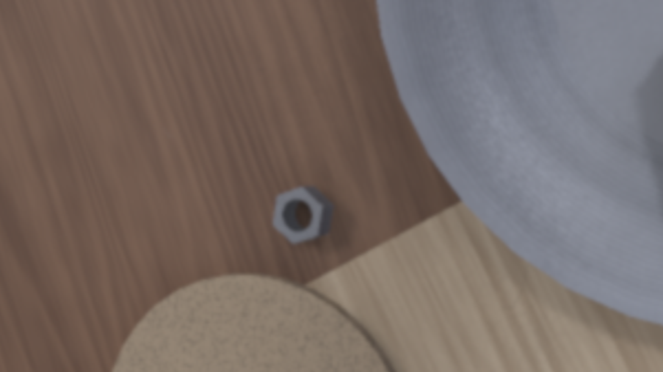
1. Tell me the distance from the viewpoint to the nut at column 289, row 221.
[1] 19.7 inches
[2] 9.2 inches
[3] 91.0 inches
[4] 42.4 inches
2
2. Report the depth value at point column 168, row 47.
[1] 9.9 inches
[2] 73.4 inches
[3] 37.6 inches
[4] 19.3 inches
1
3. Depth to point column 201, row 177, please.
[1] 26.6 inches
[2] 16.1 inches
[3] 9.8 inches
3
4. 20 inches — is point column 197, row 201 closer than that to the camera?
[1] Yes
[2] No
1
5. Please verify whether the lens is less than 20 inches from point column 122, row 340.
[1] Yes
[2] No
1
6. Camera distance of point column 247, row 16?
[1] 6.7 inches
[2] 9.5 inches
2
